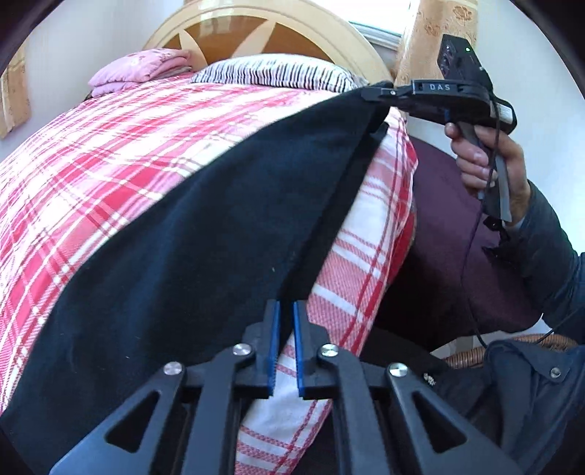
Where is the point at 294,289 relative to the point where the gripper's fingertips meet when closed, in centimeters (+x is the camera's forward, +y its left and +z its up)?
(1.8, -0.6, 0.8)

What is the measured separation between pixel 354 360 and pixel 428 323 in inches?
7.88

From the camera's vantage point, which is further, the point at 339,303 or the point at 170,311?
the point at 339,303

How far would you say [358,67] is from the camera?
0.67 m

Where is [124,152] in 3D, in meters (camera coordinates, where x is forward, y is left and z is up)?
(0.259, 0.253, 0.153)

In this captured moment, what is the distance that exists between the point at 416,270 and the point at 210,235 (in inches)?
7.90

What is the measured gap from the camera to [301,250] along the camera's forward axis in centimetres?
16.0

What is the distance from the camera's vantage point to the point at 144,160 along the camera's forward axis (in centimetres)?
23.2

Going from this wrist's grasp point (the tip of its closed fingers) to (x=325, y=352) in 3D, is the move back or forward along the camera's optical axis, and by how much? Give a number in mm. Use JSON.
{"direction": "back", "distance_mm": 54}

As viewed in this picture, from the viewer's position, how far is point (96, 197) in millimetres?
184

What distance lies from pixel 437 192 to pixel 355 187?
223mm

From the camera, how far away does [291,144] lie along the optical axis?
0.719 ft

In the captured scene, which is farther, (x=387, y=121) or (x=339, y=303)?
(x=387, y=121)

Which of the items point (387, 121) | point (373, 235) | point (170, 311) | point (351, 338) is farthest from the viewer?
point (387, 121)

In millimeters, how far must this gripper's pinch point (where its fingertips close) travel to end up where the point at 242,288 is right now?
33

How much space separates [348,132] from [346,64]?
813 mm

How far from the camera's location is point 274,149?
21.4 cm

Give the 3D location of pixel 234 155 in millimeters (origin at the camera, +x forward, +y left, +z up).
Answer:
(205, 51, 94)

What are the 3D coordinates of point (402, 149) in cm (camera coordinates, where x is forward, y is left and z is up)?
(26.8, -16.8, 14.4)

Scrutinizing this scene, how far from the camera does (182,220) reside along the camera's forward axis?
0.16 meters

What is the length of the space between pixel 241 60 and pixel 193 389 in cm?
92.8

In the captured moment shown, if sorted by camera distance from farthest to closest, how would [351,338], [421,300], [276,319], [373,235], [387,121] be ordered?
[387,121] > [421,300] > [373,235] > [351,338] > [276,319]

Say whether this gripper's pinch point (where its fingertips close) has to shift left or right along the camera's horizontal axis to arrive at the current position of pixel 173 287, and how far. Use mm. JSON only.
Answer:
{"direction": "left", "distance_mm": 73}

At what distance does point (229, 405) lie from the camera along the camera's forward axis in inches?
2.01

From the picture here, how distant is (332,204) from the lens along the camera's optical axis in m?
0.19
